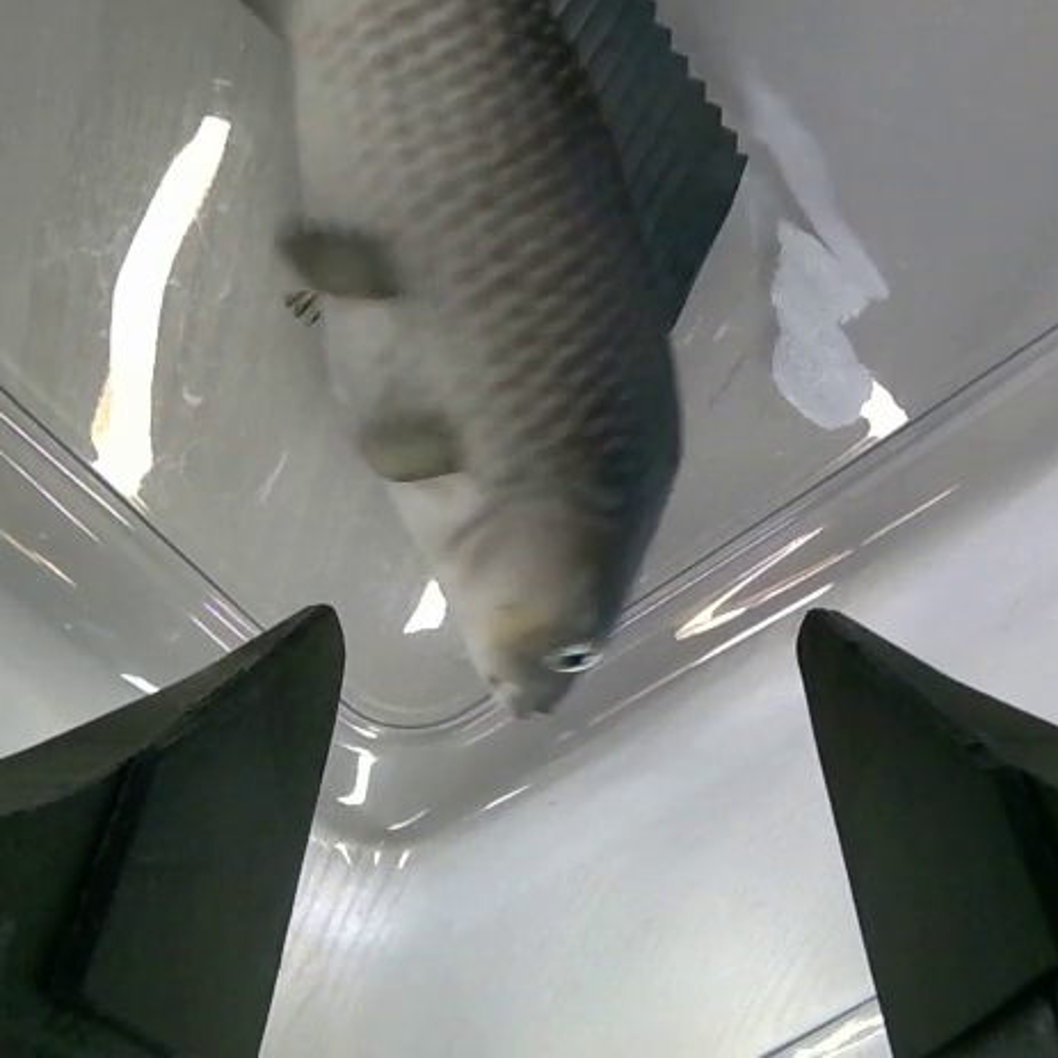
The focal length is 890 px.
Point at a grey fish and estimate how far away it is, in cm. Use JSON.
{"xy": [471, 229], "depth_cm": 13.1}
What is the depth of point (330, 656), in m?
0.141
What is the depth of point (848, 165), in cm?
18.4
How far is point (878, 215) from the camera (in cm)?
19.0
